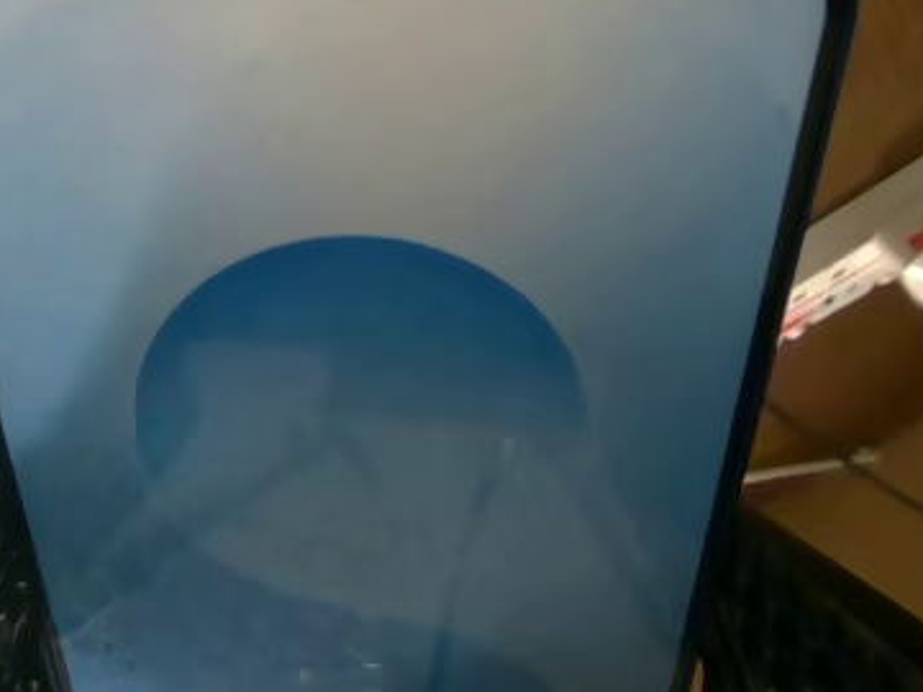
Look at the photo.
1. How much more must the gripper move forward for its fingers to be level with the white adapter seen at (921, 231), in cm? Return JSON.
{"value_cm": 28.3}
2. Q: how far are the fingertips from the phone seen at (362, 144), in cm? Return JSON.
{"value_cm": 5.0}
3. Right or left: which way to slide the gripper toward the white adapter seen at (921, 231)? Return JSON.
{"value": "right"}
